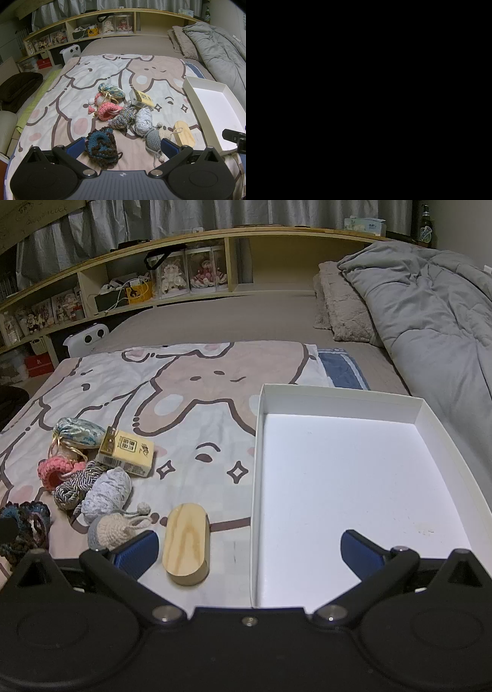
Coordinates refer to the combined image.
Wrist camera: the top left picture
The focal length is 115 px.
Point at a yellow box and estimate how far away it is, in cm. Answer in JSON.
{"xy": [141, 98], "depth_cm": 32.4}
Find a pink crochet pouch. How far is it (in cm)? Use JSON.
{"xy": [107, 112], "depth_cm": 31.2}
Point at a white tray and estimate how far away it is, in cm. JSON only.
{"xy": [198, 98], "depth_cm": 29.9}
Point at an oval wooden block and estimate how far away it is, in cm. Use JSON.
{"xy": [184, 135], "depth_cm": 26.7}
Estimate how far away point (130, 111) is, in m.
0.31
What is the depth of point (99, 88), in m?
0.34
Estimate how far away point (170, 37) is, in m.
0.85
